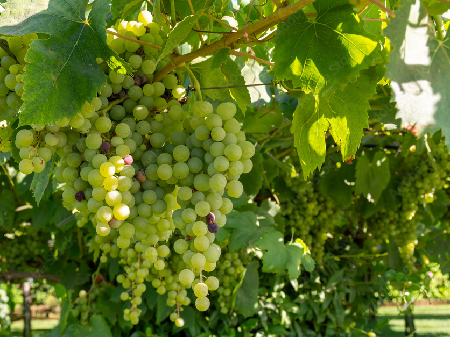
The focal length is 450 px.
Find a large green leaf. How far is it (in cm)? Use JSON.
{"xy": [332, 120], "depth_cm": 47.1}
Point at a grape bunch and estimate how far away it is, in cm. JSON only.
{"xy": [147, 172], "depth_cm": 41.8}
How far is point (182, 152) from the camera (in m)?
0.411
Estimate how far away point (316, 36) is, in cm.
42.5
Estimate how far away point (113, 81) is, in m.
0.429
